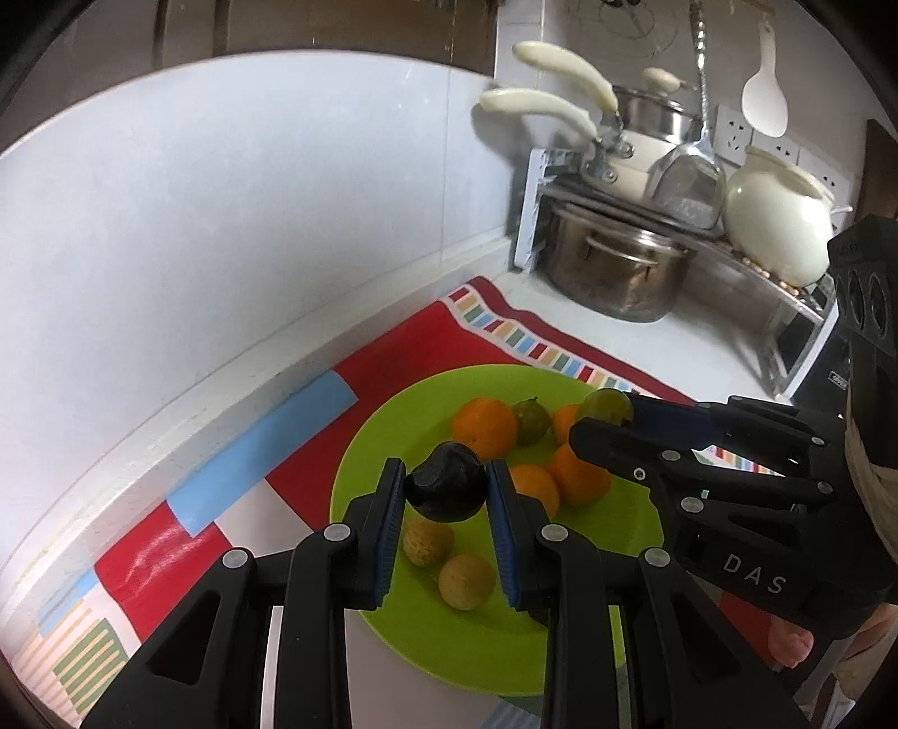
1. Suppose a depth-based mist overlay is applied to the picture. Which of the dark purple-black fruit at pixel (448,489) or the small green fruit at pixel (532,414) would be hidden more by the mist? Return JSON.
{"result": "the small green fruit"}
2. First claim: the small green fruit at pixel (532,414) is closer to the camera than the dark purple-black fruit at pixel (448,489). Second claim: the dark purple-black fruit at pixel (448,489) is closer to the camera than the small green fruit at pixel (532,414). Which should be rejected, the first claim or the second claim? Return JSON.
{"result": "the first claim"}
